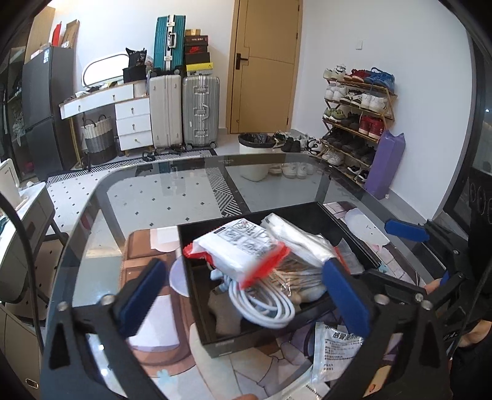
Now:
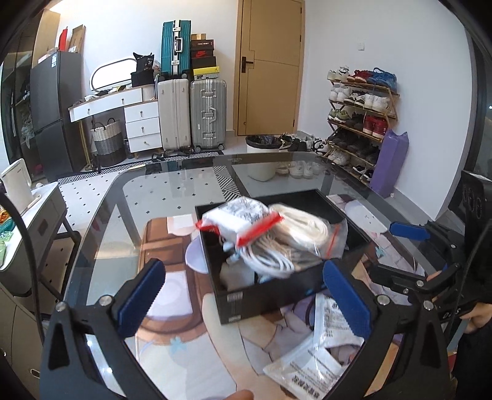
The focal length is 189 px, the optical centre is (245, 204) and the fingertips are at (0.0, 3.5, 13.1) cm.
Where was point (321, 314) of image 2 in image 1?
[321, 346]
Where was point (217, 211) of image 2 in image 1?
[211, 237]
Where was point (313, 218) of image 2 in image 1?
[314, 238]
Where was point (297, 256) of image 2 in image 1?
[297, 283]
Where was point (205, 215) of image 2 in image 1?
[197, 241]
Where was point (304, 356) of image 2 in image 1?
[302, 391]
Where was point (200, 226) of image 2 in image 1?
[189, 253]
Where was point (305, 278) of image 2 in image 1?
[306, 315]
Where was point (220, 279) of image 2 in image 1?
[208, 308]
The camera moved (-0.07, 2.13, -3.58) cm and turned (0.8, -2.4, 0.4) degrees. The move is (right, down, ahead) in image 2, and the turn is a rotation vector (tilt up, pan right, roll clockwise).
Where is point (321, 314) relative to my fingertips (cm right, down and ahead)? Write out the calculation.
In image 1: (321, 346)
Lens distortion: too large to triangulate
Depth by eye: about 16.2 cm
Right of the camera: about 8.0 cm
Down from the camera: about 11.5 cm
From the fingertips = (right, down, depth) - fingertips = (8.0, 11.5, 16.2) - (0.0, 3.5, 13.1) = (8.0, 8.0, 3.1) cm
Would closing now pinch that exact spot? no
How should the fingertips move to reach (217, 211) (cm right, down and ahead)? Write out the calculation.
In image 1: (211, 237)
Lens distortion: small
Without the rotation = (211, 237) rotated by (-0.8, 2.4, -0.4) degrees = (219, 240)
Shift in y = 240 - 211 = 29 px
Pixels from centre = 240 - 204 = 36 px
Depth = (focal length * move down - pixels from centre * move ahead) / shift = (189 * 2.13 - 36 * (-3.58)) / 29 = (402.57 - (-128.88)) / 29 = 531.45 / 29 = 18.3 cm
Right of the camera = (x - centre x) * depth / focal length = (217 - 245) * 18.3 / 189 = -2.7 cm
Down from the camera = (y - centre y) * depth / focal length = (211 - 204) * 18.3 / 189 = 0.7 cm
From the fingertips = (right, down, depth) - fingertips = (-2.7, 0.7, 18.3) - (0.0, 3.5, 13.1) = (-2.7, -2.8, 5.2) cm
Would closing now pinch that exact spot? no
